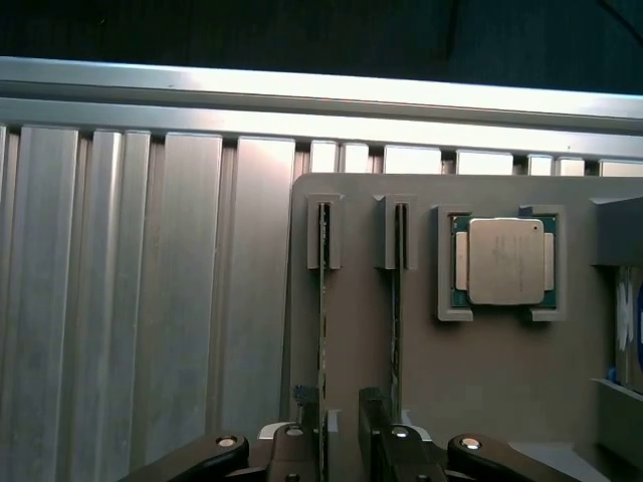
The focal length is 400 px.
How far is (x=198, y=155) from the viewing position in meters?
0.216

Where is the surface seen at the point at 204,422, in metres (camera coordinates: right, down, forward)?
(-0.062, 0.095, 0.211)

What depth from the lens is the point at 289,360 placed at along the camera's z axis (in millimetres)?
211

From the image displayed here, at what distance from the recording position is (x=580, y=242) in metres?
0.208

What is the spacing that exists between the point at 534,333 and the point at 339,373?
0.105m

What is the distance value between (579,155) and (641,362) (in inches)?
4.35

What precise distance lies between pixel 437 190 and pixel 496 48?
1.116 metres

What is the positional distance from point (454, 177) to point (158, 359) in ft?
0.613

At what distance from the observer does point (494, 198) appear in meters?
0.209

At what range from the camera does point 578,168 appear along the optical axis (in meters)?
0.217

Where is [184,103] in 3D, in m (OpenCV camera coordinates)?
(-0.075, -0.078, 0.218)

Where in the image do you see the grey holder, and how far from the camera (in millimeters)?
(483, 381), 206 millimeters

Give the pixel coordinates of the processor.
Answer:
(504, 262)

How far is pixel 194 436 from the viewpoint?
21.1 cm

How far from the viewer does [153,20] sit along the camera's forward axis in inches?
42.00

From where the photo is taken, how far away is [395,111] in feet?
0.714

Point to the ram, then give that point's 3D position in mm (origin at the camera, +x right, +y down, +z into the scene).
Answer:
(323, 300), at (1, 25, 182)
